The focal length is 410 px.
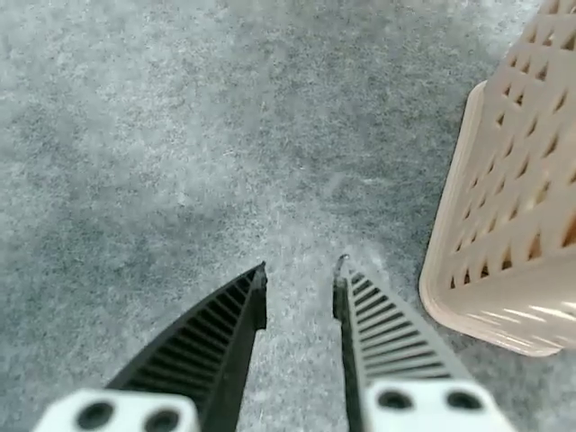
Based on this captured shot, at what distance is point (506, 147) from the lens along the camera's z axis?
15.6 cm

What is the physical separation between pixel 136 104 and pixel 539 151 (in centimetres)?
19.9

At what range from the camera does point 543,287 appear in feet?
0.36

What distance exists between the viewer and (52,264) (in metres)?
0.20

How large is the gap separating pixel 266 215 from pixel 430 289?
0.09 meters

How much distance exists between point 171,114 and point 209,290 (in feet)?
0.33

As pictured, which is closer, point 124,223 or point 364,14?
point 124,223

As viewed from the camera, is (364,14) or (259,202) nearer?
(259,202)

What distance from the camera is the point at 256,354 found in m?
0.19

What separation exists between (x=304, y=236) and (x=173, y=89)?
115 mm

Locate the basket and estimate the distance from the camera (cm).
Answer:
(513, 207), 13.2 cm

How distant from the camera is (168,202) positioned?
214 millimetres

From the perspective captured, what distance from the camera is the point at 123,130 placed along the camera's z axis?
0.23m

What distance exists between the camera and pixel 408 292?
0.20 meters

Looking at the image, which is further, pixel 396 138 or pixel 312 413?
pixel 396 138

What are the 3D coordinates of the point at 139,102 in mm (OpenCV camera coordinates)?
(-84, -64, 232)

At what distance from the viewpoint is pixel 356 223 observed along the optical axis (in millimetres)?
208

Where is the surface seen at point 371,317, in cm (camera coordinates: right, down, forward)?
(2.1, 2.6, 10.3)
